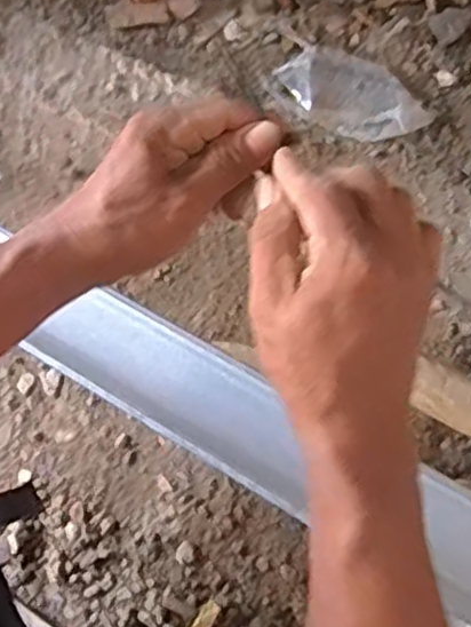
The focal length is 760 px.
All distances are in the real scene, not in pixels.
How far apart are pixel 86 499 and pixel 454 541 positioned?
379 mm

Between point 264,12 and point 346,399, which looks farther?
point 264,12

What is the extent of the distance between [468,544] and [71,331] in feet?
1.055

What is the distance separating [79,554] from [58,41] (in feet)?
1.881

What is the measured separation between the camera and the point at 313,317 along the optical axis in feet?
1.014

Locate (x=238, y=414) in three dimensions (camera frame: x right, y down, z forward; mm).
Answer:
(1, 71, 565)

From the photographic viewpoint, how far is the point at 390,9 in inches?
35.76

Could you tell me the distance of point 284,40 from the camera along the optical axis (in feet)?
2.933

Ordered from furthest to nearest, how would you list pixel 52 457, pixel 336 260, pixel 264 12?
pixel 264 12 > pixel 52 457 > pixel 336 260

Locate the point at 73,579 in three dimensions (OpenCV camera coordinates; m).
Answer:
(-0.155, 0.250, 0.758)

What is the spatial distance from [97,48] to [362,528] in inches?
28.73

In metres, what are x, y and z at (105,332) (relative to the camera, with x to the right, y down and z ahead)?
(-0.102, 0.014, 0.602)

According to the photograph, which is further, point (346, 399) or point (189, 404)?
point (189, 404)

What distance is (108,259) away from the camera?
36.4 centimetres

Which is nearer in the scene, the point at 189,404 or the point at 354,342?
the point at 354,342

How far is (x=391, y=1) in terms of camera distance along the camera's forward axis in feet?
2.987

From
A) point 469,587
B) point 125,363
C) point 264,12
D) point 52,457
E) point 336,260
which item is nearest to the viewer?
point 336,260

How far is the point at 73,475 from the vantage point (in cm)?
78.1

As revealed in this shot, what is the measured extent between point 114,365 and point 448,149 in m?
0.469

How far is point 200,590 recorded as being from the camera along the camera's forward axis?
756 mm

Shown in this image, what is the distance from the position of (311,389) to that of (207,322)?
0.494 metres

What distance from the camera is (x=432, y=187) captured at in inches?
32.51

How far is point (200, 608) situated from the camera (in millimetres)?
751
